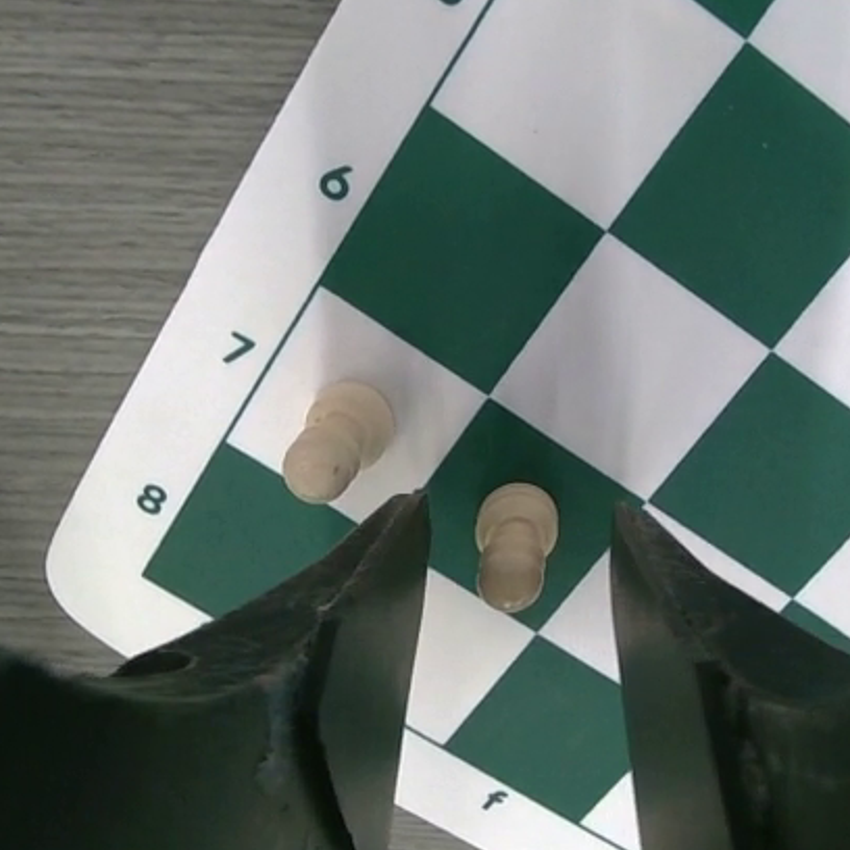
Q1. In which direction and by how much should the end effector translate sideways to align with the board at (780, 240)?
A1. Maybe 4.6 cm right.

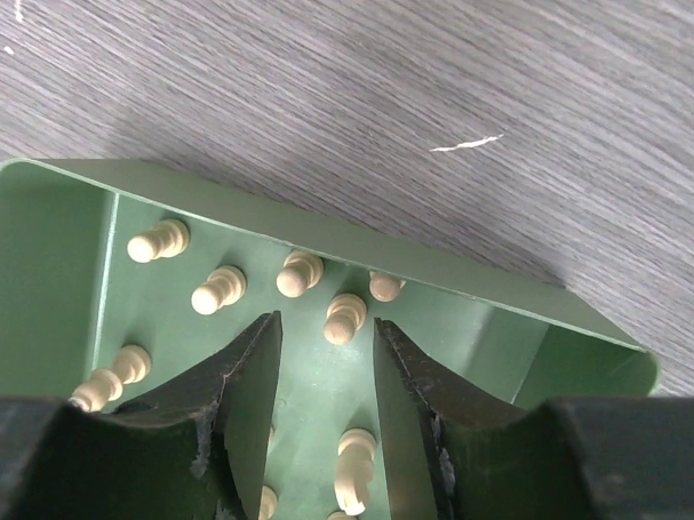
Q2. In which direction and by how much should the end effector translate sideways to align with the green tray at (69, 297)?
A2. Maybe 10.9 cm left.

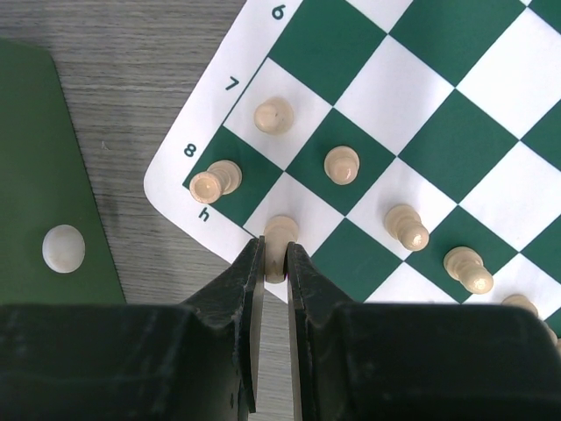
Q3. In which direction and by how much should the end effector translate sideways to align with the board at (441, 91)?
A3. Maybe 7.1 cm right.

